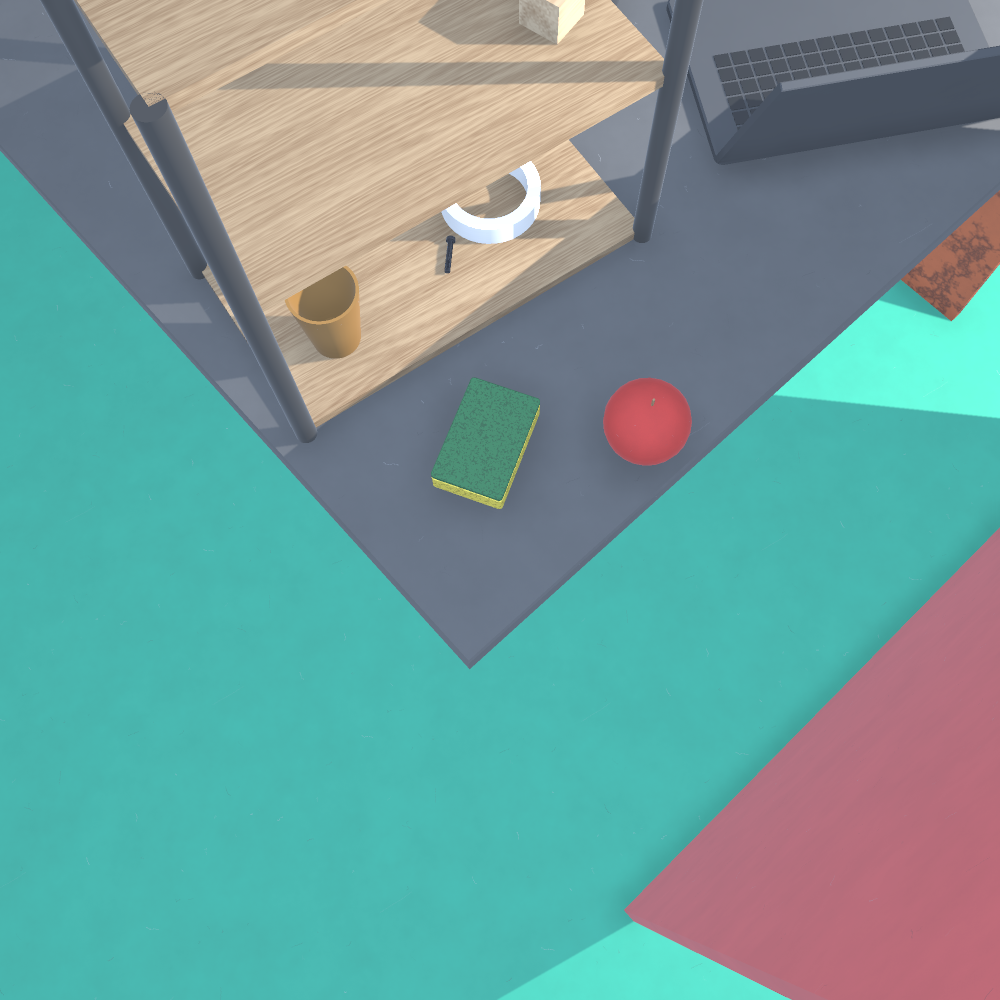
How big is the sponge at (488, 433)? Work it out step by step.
Real span ≈ 10.9 cm
Edges: (464, 496), (507, 388)
Apparent span = sqrt((507 - 464)^2 + (496 - 388)^2) = 116 px
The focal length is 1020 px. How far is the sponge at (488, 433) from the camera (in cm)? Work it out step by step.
Distance = focal length * real span / apparent span = 1020 * 10.9 / 116 = 95.8 cm
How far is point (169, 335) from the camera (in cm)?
101.2
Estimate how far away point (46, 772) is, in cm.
150.5
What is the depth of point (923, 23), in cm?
110.0
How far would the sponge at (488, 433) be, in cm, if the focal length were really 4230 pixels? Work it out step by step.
Distance = focal length * real span / apparent span = 4230 * 10.9 / 116 = 397.5 cm
